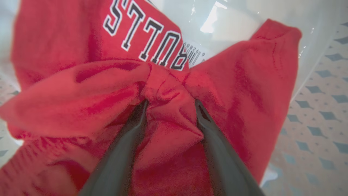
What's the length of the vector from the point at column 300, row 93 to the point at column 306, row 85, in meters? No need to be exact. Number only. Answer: 0.01
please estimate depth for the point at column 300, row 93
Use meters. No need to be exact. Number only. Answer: 0.14
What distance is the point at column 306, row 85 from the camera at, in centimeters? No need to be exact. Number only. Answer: 14
